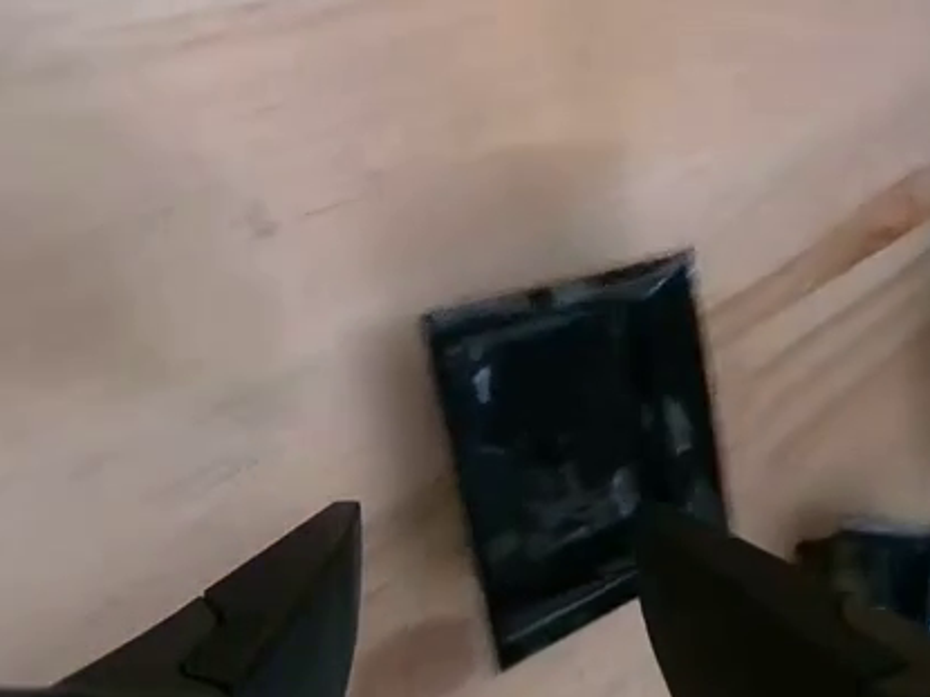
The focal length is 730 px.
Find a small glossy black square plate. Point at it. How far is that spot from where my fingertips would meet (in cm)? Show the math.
Where the fingertips would meet: at (510, 528), depth ≈ 10.9 cm
Small glossy black square plate: at (572, 384), depth ≈ 13.2 cm
Ahead = object depth - fingertip depth = 13.2 - 10.9 = 2.3 cm
Right of the fingertips ≈ 1.4 cm
Down from the fingertips ≈ -2.2 cm
Distance = √(ahead² + right² + down²) = √(2.3² + 1.4² + (-2.2)²) = 3.5 cm
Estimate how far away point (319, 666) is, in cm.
8.1
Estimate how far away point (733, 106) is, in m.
0.169
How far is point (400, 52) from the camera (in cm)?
12.6
